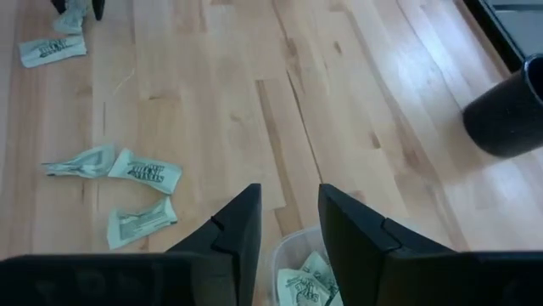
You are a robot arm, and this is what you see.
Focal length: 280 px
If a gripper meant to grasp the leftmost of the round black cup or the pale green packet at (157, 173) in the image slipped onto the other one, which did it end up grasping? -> The round black cup.
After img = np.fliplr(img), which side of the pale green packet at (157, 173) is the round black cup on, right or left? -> Left.
